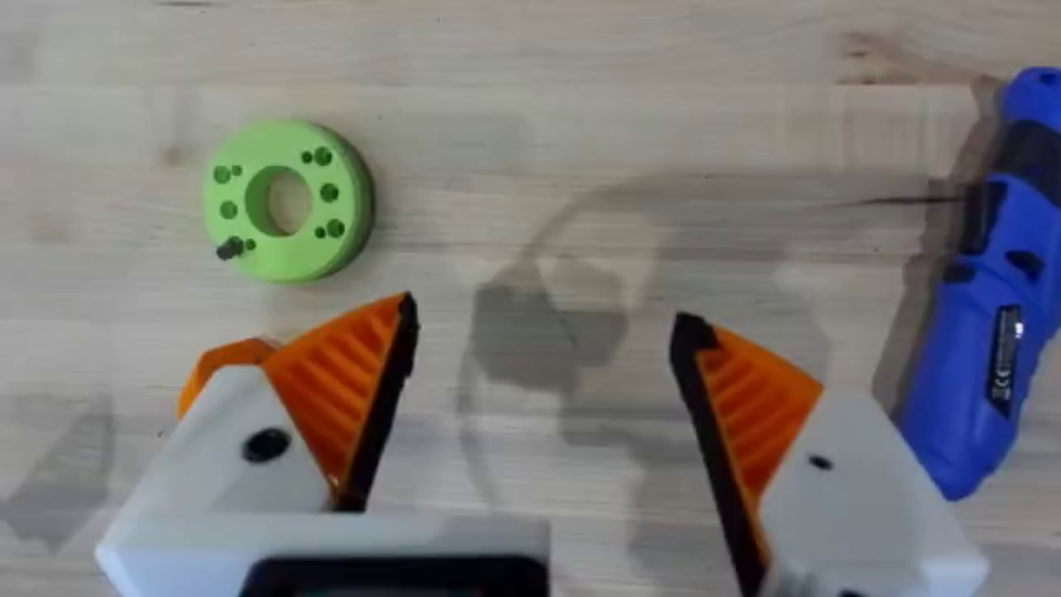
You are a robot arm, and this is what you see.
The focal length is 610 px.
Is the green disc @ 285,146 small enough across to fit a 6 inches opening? Yes.
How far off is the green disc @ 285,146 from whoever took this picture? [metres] Around 0.319 metres.
